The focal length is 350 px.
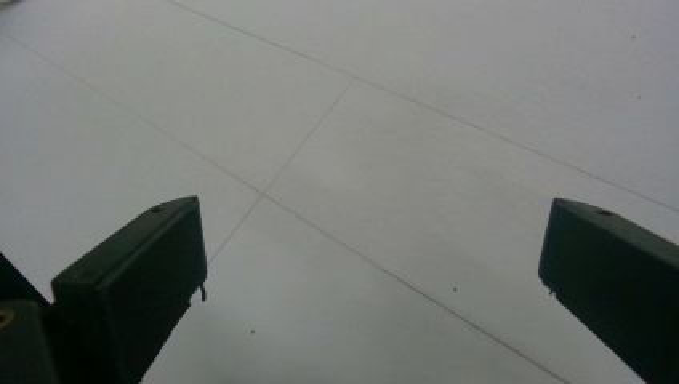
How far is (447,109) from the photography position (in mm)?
197

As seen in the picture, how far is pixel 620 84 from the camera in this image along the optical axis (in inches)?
7.37

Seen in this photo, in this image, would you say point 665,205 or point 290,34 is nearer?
point 665,205

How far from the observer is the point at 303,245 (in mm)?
176

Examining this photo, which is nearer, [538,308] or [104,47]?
[538,308]

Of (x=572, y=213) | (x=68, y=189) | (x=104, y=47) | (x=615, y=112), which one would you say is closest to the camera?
(x=572, y=213)

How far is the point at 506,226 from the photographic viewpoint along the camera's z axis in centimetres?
16.5

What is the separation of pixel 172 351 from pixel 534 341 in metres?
0.162

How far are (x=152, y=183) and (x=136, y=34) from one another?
13.9 cm

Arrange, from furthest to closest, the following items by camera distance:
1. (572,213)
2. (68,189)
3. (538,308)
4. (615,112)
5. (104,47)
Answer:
(104,47) → (68,189) → (615,112) → (538,308) → (572,213)

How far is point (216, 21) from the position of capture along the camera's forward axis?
0.848 ft

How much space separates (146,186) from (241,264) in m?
0.082

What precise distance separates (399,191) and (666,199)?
0.121m

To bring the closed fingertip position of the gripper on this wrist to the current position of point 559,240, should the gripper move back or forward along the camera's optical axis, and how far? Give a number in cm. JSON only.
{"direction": "back", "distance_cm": 2.6}

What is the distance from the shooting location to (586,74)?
193 mm

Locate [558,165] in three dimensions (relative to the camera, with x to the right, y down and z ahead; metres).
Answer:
(0.110, -0.013, 0.173)

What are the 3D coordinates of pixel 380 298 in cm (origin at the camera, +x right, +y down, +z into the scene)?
(1.9, 4.9, 16.0)

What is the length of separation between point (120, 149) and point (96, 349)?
198 millimetres

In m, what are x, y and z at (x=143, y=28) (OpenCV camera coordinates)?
(-0.152, -0.127, 0.268)

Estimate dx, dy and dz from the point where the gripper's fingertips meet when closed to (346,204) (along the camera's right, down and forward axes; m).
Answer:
(-0.005, 0.000, 0.070)

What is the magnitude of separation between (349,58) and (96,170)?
6.89 inches

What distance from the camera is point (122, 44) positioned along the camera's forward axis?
0.264m

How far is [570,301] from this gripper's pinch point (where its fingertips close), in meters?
0.059

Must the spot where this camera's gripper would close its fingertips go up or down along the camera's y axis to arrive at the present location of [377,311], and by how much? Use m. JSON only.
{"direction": "down", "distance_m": 0.048}

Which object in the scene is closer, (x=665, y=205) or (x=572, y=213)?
(x=572, y=213)

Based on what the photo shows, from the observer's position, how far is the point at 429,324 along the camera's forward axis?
0.500ft

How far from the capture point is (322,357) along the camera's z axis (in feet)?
0.504
